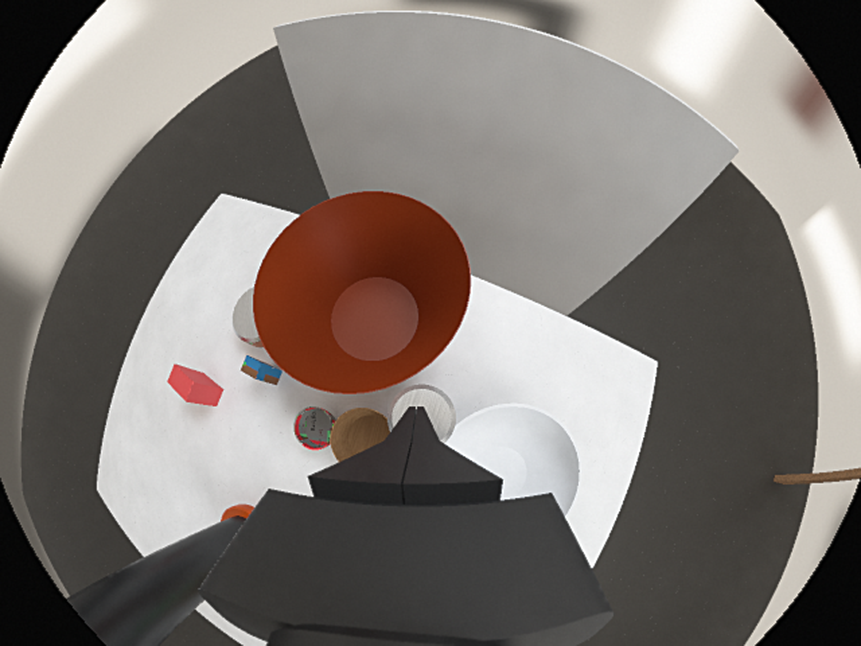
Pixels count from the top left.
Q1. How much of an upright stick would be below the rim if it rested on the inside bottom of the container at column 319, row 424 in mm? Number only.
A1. 24

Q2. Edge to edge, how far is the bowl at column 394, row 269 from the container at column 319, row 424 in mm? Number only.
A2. 55

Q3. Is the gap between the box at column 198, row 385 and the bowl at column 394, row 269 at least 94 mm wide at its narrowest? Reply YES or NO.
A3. YES

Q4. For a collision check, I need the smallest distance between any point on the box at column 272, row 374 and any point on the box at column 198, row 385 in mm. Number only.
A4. 74

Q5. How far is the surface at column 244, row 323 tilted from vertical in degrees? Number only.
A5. 90

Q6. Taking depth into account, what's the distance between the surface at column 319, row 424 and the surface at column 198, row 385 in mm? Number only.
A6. 175

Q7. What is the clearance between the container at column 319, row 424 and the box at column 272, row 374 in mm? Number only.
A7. 59

